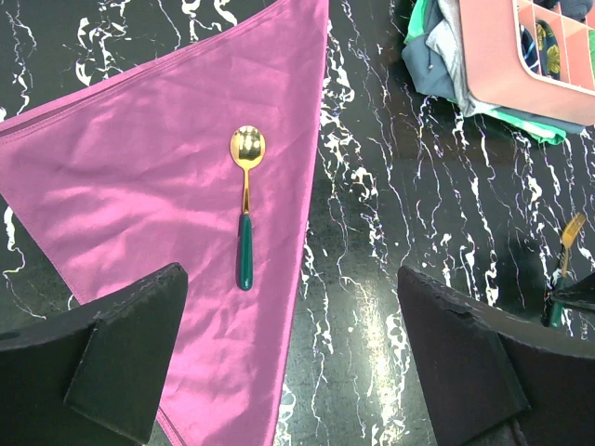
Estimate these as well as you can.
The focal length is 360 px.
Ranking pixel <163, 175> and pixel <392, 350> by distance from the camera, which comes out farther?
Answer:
From the camera's viewpoint, the farther of pixel <163, 175> and pixel <392, 350> is pixel <392, 350>.
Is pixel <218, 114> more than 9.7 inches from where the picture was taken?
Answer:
Yes
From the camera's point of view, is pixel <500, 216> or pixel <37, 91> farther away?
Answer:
Of pixel <37, 91> and pixel <500, 216>, the one farther from the camera is pixel <500, 216>.
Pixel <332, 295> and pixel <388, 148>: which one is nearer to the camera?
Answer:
Between pixel <332, 295> and pixel <388, 148>, the one more in the foreground is pixel <332, 295>.
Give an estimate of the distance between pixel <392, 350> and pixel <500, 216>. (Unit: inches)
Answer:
The actual distance between pixel <392, 350> and pixel <500, 216> is close to 10.7 inches.
